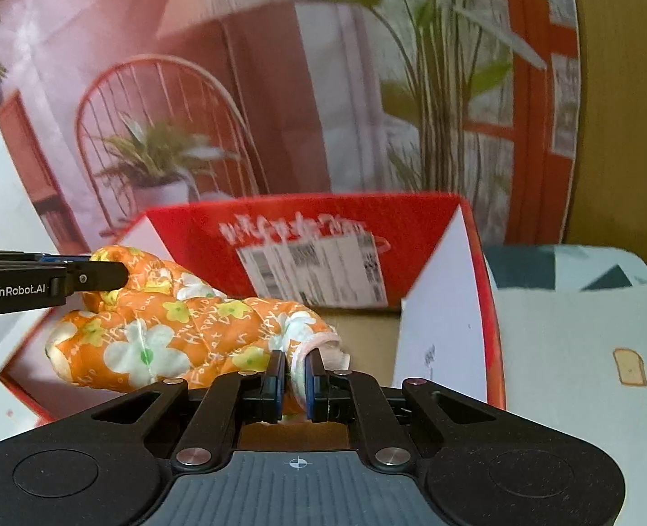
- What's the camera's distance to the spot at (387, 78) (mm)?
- roughly 406 millimetres
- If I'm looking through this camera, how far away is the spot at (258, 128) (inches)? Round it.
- roughly 19 inches
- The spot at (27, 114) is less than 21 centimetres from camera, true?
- no
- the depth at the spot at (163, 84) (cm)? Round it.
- roughly 46 centimetres
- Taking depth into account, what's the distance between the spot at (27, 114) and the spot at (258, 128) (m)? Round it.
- roughly 0.62 metres
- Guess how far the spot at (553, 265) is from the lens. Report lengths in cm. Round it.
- roughly 35 centimetres
